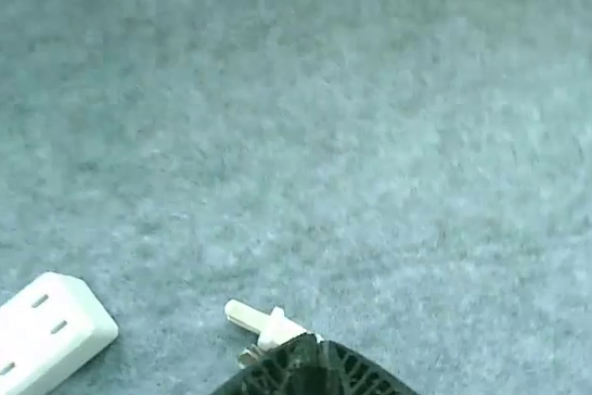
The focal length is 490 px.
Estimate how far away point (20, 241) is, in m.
0.190
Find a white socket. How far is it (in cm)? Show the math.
Pixel: (47, 338)
Edge pixels: (6, 303), (65, 379)
Apparent size = sqrt((65 - 6)^2 + (379 - 303)^2) = 96 px
Real size: about 3.4 cm
Depth = focal length * real size / apparent size = 490 * 3.4 / 96 = 17.4 cm
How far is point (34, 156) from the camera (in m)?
0.196
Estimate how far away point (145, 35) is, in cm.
21.0
